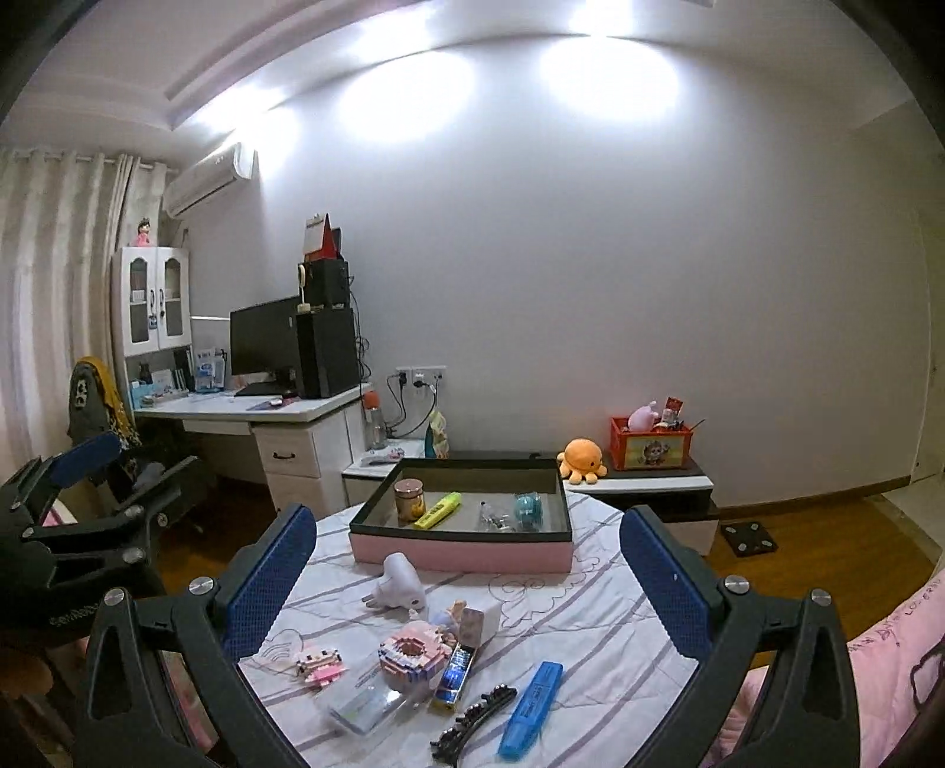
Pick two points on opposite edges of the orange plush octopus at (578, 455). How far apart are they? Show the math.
Real size ≈ 17.4 cm
Endpoints: (573, 439), (587, 484)
Apparent size = √((587 − 573)² + (484 − 439)²) = 47 px
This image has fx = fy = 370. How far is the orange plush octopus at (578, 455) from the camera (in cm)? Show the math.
Distance = focal length × real size / apparent size = 370 × 17.4 / 47 = 137.0 cm
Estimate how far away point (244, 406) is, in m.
1.41
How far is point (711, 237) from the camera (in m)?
1.22
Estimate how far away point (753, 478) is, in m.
1.40
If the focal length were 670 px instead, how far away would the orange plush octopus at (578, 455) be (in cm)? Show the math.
Distance = focal length × real size / apparent size = 670 × 17.4 / 47 = 248.0 cm
